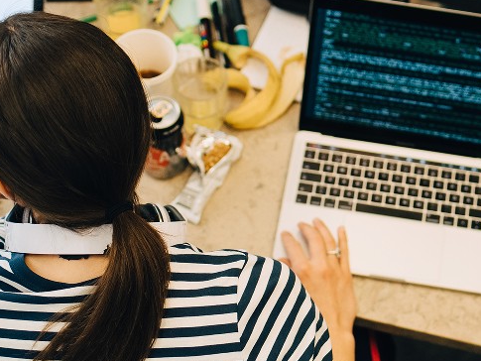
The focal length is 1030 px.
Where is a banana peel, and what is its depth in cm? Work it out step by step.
Pixel: (270, 92)
Opposite edges: (240, 129), (295, 54)
Apparent span = √((295 - 240)² + (129 - 54)²) = 93 px
True span ≈ 13.7 cm
Distance = focal length × true span / apparent span = 1030 × 13.7 / 93 = 151.7 cm
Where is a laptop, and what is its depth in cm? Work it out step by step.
Pixel: (412, 139)
Opposite edges: (402, 4), (421, 284)
Apparent span = √((421 - 402)² + (284 - 4)²) = 281 px
True span ≈ 39.1 cm
Distance = focal length × true span / apparent span = 1030 × 39.1 / 281 = 143.3 cm
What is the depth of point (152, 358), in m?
1.03
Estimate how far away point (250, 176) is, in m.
1.47
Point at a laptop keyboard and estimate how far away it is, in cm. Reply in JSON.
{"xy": [399, 185], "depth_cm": 144.8}
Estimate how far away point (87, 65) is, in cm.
98.2
